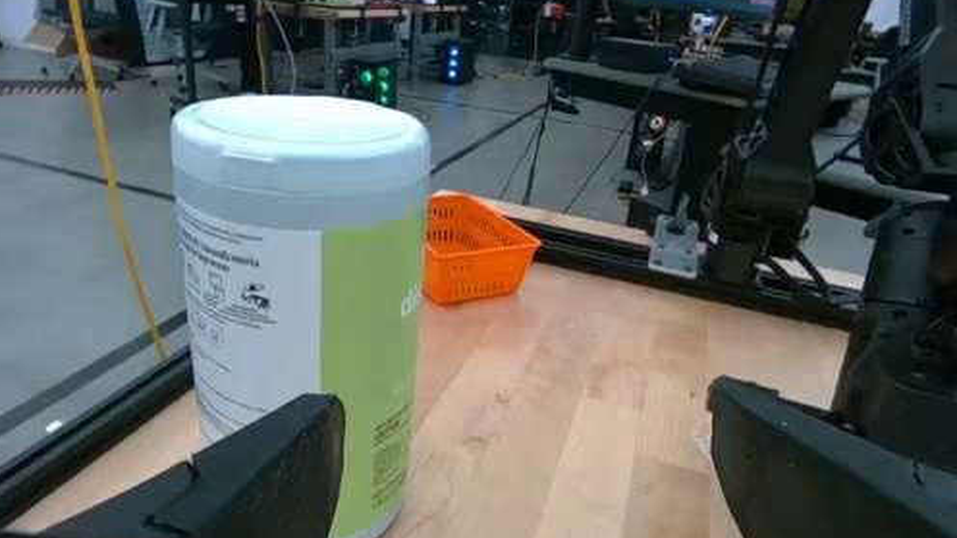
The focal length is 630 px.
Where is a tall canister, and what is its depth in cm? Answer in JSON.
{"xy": [301, 166], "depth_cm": 22.4}
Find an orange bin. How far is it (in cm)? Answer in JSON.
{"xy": [487, 234], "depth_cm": 66.7}
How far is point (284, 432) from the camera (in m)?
0.083
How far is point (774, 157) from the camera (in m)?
0.575
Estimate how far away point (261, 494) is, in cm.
7.3
